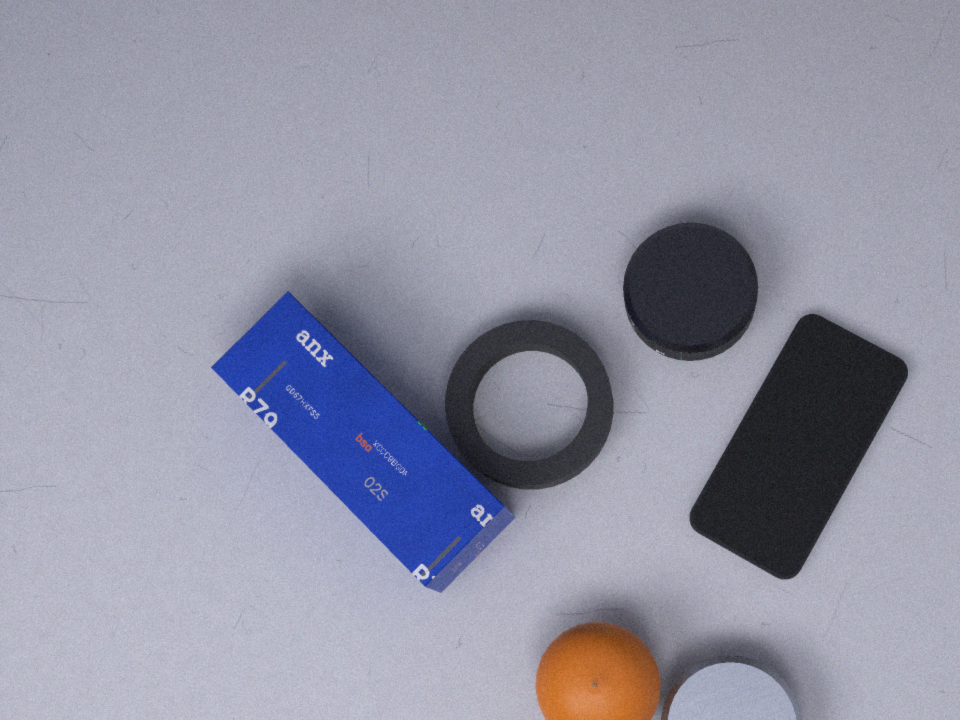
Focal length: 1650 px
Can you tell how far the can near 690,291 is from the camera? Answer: 104.4 centimeters
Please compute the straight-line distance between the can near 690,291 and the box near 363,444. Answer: 22.7 centimeters
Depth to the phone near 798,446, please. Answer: 104.4 centimeters
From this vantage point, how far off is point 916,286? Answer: 106.3 centimeters
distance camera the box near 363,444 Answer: 101.5 centimeters
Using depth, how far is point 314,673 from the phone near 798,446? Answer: 34.1 centimeters
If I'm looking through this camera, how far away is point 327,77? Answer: 113.9 centimeters
